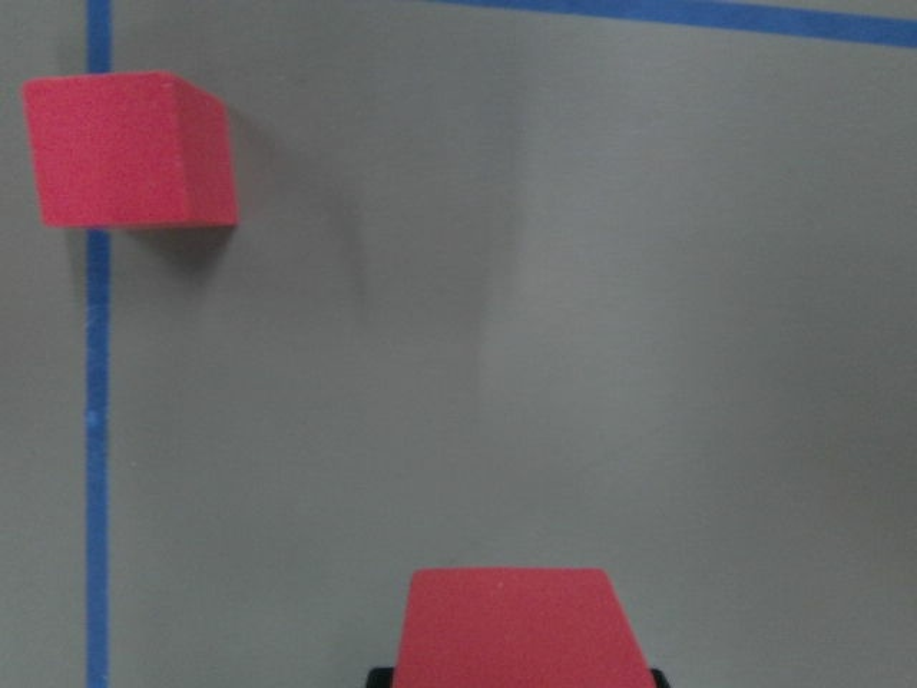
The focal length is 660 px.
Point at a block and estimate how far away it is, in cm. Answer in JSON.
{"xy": [132, 144], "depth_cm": 21.5}
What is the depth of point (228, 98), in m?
0.261
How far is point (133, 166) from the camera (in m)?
0.216
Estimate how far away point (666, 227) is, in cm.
26.5
